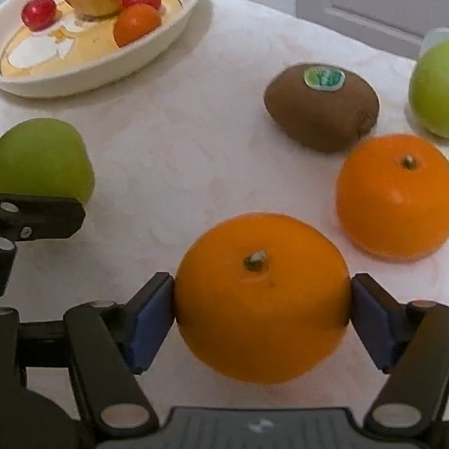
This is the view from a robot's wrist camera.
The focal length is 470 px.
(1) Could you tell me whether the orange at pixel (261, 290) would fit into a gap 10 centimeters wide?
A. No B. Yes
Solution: B. Yes
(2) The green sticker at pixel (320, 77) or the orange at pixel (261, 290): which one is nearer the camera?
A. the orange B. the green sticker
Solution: A. the orange
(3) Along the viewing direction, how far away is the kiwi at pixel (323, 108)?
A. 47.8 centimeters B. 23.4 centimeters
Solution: B. 23.4 centimeters
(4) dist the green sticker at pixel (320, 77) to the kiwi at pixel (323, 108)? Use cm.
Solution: 1.8 centimeters
